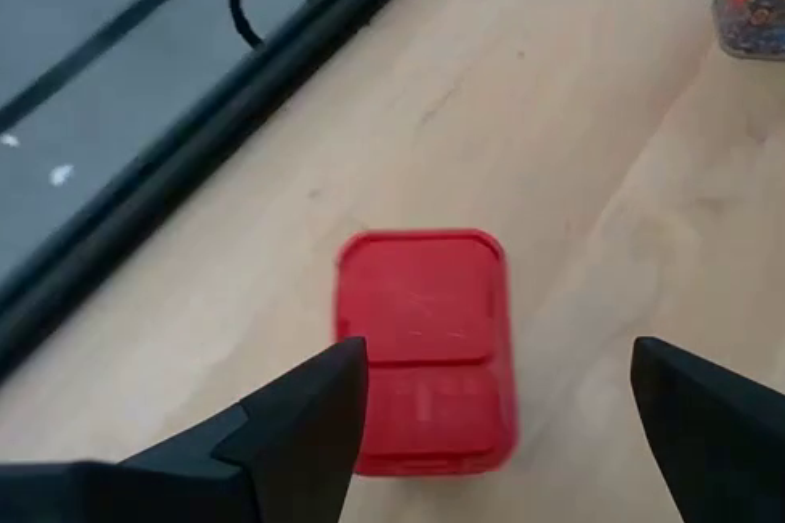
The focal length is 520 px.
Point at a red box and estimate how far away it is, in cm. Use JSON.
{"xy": [423, 279], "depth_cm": 13.8}
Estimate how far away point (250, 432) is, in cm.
6.8
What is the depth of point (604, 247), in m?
0.233
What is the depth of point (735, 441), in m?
0.074
